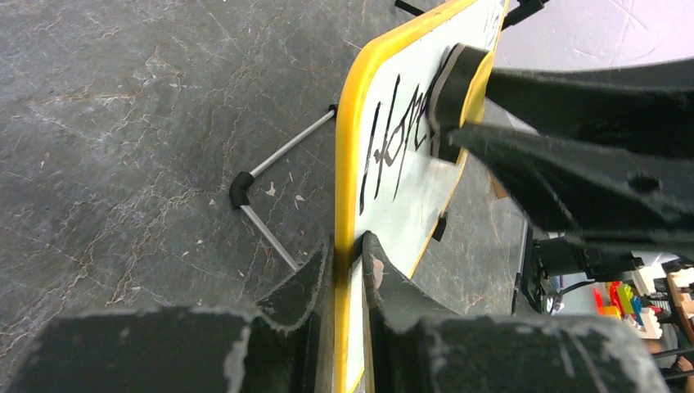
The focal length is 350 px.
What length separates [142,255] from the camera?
7.21 inches

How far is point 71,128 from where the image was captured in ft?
0.578

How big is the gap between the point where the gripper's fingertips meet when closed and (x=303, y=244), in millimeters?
118

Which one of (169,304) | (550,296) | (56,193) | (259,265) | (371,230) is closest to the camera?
(371,230)

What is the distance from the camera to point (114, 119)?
0.628 ft

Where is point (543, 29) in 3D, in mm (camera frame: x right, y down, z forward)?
(355, -314, 653)

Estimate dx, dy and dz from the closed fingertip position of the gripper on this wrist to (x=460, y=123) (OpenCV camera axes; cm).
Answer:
(5.1, -5.2, 1.0)

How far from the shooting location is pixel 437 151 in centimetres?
19.3

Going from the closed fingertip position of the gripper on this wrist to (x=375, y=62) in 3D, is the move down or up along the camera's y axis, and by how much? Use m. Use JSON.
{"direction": "up", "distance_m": 0.056}

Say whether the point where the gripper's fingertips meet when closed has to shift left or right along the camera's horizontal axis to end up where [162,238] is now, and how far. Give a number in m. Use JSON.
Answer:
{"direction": "left", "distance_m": 0.102}

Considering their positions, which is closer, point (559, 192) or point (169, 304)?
point (559, 192)

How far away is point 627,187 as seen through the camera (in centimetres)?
13.4

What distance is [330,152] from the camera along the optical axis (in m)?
0.309

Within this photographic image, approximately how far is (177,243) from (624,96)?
0.229m

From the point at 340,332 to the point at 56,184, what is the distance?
0.150m

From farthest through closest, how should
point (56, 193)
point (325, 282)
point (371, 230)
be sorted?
1. point (56, 193)
2. point (371, 230)
3. point (325, 282)

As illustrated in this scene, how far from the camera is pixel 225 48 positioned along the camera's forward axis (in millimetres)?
260

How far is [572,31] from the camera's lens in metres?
0.637

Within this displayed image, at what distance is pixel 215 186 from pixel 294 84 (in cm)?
12.4

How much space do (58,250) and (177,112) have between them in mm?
100

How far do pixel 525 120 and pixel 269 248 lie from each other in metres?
0.173

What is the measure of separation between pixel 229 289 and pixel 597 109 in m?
0.213

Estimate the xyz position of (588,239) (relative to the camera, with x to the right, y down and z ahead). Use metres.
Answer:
(0.112, 0.020, 0.167)

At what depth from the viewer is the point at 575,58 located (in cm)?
66.0

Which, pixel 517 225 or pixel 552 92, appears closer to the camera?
pixel 552 92

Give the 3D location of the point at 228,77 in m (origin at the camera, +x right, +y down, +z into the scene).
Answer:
(-0.089, -0.087, 0.254)

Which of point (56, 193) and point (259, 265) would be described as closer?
point (56, 193)
